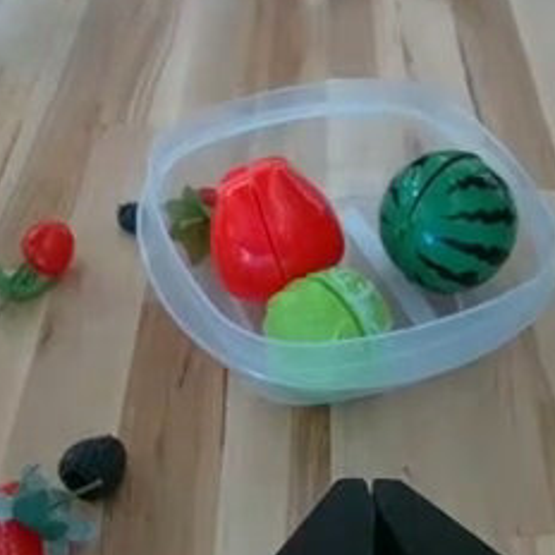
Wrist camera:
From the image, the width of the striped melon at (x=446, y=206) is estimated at 0.056 m.
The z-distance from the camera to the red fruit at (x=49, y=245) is 0.363 m.
